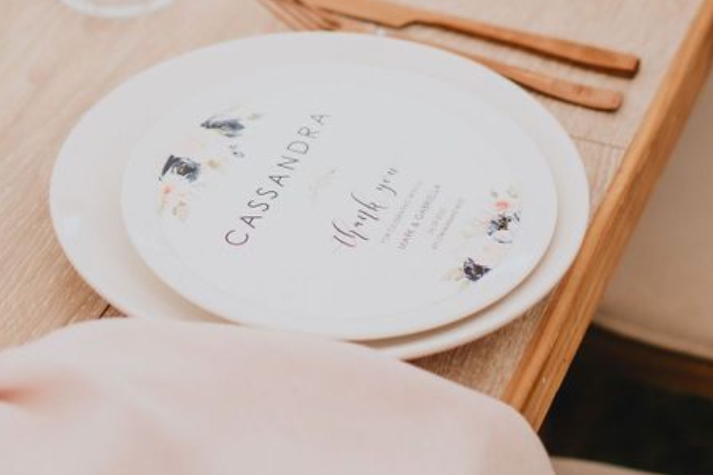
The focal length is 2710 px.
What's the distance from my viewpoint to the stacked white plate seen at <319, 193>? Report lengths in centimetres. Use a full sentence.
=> From where the picture was taken, the stacked white plate seen at <319, 193> is about 129.0 centimetres away.
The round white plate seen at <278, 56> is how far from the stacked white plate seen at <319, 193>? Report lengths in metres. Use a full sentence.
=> From the stacked white plate seen at <319, 193> to the round white plate seen at <278, 56> it is 0.112 metres.
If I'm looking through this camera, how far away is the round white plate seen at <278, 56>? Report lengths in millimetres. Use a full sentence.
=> Looking through the camera, the round white plate seen at <278, 56> is about 1381 millimetres away.
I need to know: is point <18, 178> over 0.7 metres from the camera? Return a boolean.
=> true
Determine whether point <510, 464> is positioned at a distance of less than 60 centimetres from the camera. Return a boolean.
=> false
